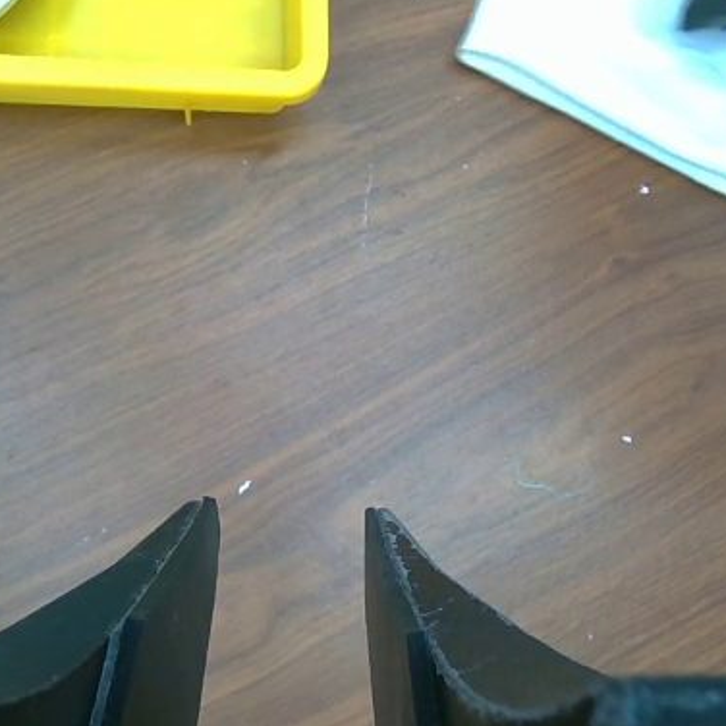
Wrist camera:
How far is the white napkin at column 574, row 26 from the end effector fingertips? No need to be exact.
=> 38 cm
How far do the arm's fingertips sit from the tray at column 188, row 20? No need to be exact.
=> 33 cm
